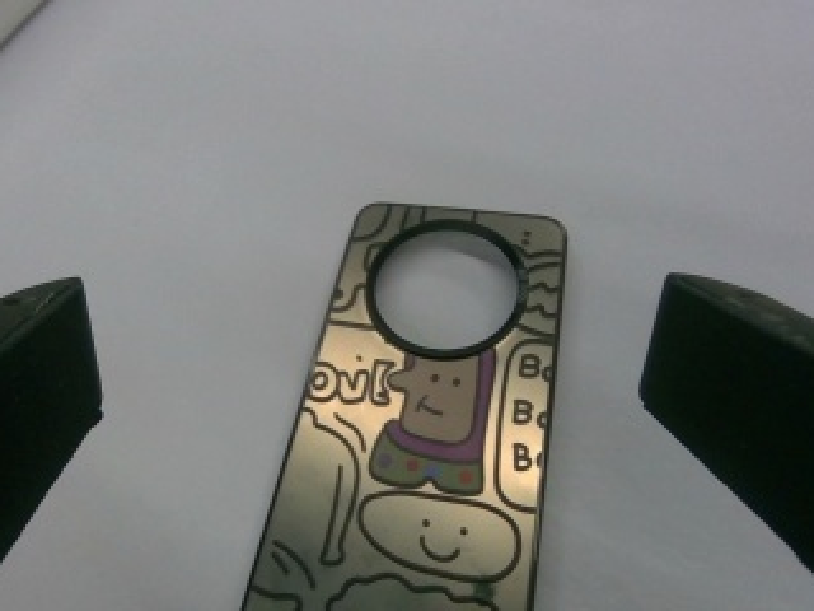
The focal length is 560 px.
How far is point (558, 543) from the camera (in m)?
0.16
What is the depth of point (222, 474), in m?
0.19
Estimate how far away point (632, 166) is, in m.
0.21
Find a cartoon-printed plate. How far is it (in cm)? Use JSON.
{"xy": [403, 528], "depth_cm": 15.9}
